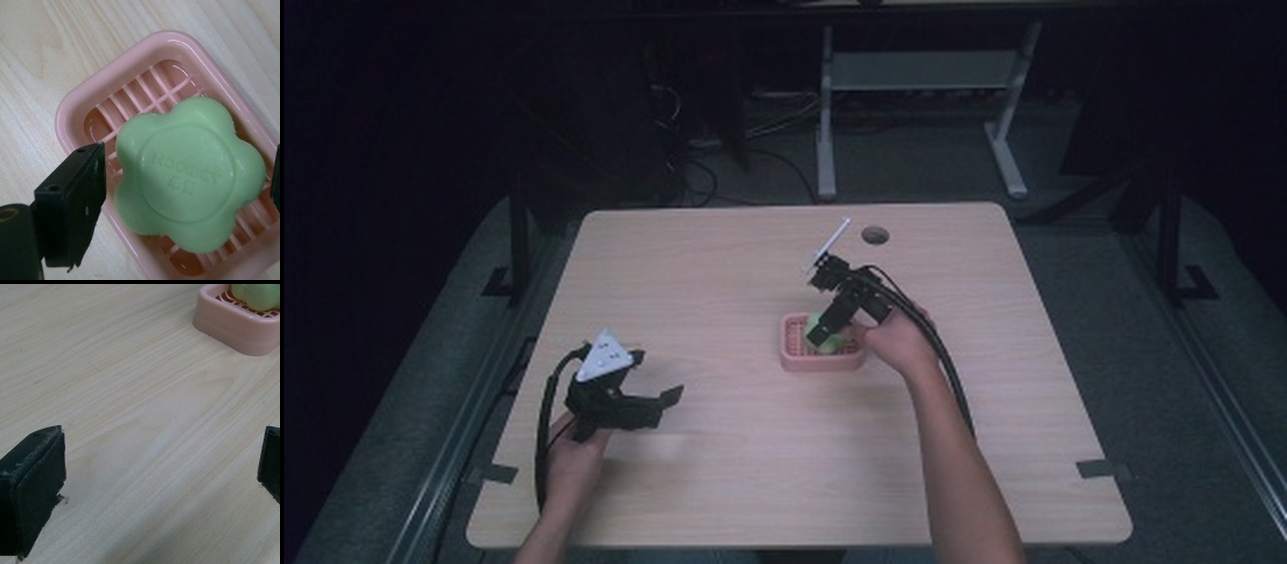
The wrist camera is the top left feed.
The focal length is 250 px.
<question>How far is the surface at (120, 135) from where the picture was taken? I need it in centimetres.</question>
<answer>9.3 cm</answer>
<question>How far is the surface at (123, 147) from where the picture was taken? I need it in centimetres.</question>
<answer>9.6 cm</answer>
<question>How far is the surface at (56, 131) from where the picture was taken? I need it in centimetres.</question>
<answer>13.1 cm</answer>
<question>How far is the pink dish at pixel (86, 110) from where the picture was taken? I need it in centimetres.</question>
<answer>13.2 cm</answer>
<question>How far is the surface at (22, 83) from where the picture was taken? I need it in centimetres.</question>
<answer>17.2 cm</answer>
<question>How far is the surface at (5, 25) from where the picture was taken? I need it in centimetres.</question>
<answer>17.9 cm</answer>
